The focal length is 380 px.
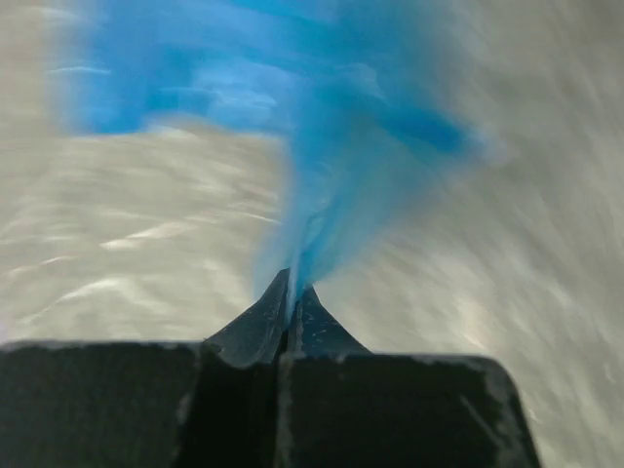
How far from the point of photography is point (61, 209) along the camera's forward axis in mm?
364

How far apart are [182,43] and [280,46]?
0.08 m

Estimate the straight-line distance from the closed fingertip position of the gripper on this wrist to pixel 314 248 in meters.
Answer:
0.10

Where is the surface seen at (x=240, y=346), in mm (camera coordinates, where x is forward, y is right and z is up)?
(79, -15, -23)

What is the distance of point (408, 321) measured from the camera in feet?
0.74

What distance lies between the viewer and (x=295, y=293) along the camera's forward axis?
0.390 ft

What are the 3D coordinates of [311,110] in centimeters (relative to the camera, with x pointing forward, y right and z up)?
(22.3, 0.0, 7.4)

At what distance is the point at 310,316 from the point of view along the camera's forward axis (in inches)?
3.90

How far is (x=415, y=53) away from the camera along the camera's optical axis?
19.1 cm

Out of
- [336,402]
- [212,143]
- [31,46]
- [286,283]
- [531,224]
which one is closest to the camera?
[336,402]

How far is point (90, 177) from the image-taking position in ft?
1.09

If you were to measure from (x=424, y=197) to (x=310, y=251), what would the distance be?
0.08 meters

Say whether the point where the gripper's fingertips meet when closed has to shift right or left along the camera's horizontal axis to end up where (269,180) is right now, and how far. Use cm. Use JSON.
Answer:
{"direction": "left", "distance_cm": 2.1}

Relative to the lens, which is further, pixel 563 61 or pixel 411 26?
pixel 411 26

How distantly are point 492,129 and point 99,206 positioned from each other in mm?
315

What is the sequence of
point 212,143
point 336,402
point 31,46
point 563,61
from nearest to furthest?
point 336,402, point 563,61, point 212,143, point 31,46

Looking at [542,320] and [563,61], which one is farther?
[542,320]

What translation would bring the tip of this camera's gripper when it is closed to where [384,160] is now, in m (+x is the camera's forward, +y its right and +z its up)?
(0.061, 0.047, 0.060)

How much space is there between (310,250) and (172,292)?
0.14 m

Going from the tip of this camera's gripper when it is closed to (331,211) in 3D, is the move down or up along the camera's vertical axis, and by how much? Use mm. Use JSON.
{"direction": "up", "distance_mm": 33}

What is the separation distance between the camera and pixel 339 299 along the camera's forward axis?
0.805ft

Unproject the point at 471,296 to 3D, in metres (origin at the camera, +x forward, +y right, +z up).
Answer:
(0.207, 0.088, -0.033)

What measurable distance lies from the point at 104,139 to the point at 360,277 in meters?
0.24

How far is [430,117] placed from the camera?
0.640 ft

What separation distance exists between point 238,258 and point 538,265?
0.19 meters

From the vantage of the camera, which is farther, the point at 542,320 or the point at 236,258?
the point at 236,258

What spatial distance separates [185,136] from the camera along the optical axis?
0.27 m
